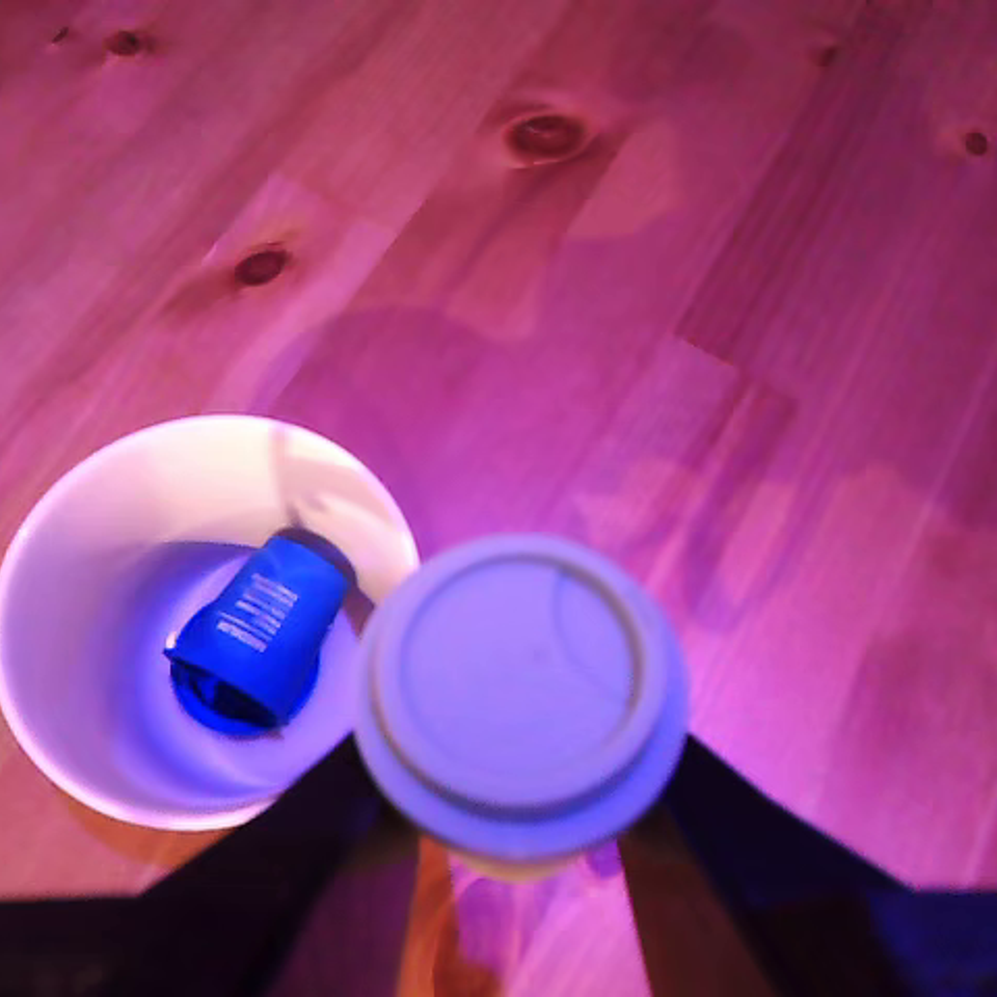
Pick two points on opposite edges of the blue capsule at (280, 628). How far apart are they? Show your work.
Physical size ≈ 5.4 cm
Edges: (194, 717), (346, 561)
Size in the image = √((346 − 194)² + (717 − 561)²) = 218 px
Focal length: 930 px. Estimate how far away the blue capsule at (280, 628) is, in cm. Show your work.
Distance from the camera = focal length × physical size / size in the image = 930 × 5.4 / 218 = 23.0 cm
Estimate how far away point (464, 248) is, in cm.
30.4
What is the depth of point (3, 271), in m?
0.288
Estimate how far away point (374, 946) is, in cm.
9.6
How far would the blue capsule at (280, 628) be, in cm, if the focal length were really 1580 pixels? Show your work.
Distance from the camera = focal length × physical size / size in the image = 1580 × 5.4 / 218 = 39.1 cm
